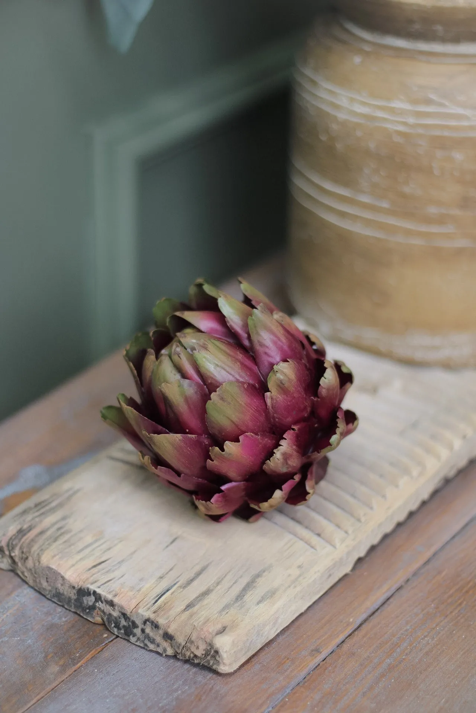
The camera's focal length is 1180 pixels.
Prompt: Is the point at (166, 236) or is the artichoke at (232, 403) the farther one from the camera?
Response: The point at (166, 236)

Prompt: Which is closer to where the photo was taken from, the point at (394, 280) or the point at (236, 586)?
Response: The point at (236, 586)

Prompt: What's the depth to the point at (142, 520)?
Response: 50.3 centimeters

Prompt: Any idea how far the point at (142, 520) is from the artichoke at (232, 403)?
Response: 7.7 centimeters

